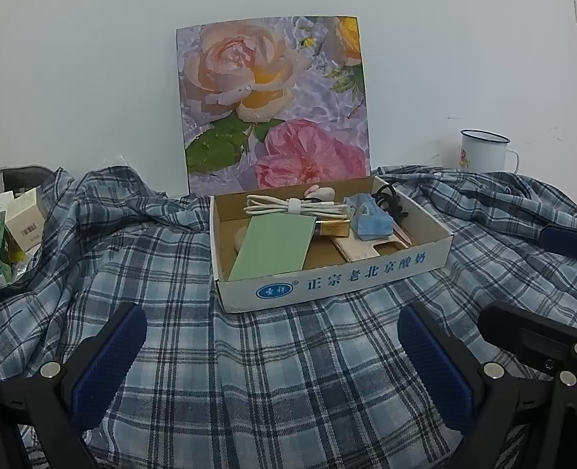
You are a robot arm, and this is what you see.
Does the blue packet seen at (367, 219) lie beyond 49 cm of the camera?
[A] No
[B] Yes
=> A
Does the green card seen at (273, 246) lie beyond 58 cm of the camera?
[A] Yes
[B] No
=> B
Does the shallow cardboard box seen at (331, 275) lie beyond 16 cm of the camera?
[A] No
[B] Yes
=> B
